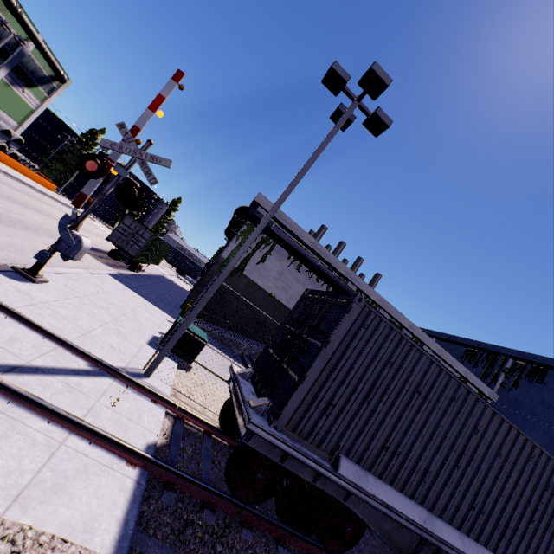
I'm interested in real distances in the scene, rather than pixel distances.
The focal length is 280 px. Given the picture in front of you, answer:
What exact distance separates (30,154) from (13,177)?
144ft

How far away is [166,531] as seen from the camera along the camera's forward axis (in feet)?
11.8

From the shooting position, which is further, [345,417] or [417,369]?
[417,369]

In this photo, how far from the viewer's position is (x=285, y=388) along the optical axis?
4.94m

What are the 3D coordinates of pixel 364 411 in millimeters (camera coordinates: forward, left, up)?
(4973, -1577, -2416)

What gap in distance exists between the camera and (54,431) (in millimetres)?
3664

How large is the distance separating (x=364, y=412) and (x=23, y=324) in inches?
265

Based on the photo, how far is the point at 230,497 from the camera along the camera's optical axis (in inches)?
177

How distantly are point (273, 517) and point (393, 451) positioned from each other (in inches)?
99.7

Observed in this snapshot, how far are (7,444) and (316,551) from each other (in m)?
5.06

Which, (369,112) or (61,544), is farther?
(369,112)

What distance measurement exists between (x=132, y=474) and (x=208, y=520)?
4.35ft

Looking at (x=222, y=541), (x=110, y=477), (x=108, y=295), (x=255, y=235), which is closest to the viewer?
(x=110, y=477)

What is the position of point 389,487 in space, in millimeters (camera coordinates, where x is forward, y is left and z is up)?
(5012, -2044, -3814)

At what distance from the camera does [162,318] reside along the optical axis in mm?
13562

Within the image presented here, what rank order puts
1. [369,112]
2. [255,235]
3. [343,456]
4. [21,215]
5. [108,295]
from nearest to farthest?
[343,456] → [255,235] → [369,112] → [108,295] → [21,215]

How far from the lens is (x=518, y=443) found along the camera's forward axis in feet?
19.3

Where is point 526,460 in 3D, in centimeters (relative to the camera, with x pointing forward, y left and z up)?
(596, -537, -396)

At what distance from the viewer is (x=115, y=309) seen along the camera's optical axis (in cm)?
1007

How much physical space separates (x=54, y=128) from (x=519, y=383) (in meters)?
88.5

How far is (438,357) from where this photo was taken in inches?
1062

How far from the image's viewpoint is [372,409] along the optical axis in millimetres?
5008

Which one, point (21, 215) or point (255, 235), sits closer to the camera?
point (255, 235)
